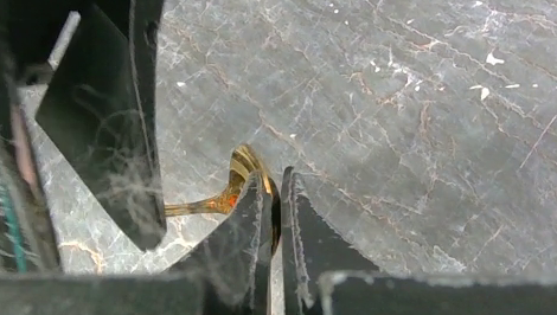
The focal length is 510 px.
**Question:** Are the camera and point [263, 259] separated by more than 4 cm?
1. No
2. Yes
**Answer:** 2. Yes

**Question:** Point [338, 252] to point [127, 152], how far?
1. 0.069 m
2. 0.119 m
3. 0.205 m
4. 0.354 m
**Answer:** 2. 0.119 m

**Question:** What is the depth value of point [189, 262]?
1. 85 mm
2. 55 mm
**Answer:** 1. 85 mm

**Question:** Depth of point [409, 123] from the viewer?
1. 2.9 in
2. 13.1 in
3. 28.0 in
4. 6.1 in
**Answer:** 2. 13.1 in

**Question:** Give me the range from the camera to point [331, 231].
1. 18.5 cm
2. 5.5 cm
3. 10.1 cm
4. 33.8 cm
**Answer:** 3. 10.1 cm

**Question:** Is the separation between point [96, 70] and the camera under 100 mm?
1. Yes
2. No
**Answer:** 2. No

